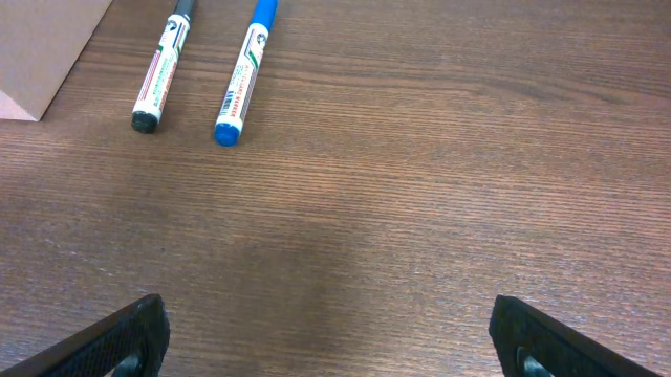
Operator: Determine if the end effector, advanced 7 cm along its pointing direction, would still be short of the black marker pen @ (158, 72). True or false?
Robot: true
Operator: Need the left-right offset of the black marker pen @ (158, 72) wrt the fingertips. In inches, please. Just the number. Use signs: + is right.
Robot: -4.7
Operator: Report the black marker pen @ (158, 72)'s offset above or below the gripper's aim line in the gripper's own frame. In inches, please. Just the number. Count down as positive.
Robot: -1.8
